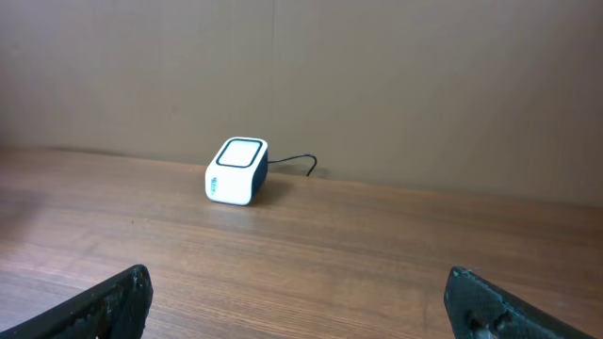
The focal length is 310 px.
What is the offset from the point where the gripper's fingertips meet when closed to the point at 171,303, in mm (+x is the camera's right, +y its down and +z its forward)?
(-142, 115, 243)

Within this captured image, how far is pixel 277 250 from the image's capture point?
427 mm

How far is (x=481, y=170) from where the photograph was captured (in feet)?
1.924

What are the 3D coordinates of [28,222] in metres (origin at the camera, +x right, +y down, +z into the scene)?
(-0.435, 0.087, 0.487)

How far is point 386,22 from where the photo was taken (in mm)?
532

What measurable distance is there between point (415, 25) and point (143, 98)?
59.4cm

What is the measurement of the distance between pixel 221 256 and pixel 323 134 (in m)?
0.331

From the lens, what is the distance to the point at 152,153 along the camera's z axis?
0.752m

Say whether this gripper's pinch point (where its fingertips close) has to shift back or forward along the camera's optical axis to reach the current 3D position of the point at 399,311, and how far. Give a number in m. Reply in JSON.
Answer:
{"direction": "forward", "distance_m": 0.237}

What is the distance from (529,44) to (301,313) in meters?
0.546

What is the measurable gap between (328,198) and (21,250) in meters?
0.471

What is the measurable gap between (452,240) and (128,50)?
73.7 cm

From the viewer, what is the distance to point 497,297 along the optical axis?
0.072m

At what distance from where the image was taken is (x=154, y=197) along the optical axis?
569mm

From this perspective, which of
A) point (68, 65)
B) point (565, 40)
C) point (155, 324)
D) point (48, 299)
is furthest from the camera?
point (68, 65)

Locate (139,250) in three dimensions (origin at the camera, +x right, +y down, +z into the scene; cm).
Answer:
(-22.1, 11.4, 42.3)

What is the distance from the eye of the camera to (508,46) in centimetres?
50.3

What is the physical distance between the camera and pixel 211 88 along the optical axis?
0.654 metres

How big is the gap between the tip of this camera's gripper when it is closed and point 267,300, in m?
0.276

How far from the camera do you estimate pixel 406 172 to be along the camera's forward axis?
622 mm

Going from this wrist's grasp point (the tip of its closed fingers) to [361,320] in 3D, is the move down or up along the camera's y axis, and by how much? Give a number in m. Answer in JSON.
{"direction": "down", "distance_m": 0.125}

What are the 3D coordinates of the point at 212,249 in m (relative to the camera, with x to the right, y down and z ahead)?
(-0.121, 0.112, 0.428)

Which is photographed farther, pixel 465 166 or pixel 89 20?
pixel 89 20

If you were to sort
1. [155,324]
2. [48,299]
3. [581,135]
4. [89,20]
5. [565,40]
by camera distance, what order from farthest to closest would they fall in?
[89,20] > [581,135] > [565,40] > [48,299] > [155,324]

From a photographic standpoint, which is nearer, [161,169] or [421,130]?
[421,130]

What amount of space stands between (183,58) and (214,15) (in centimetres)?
11.5
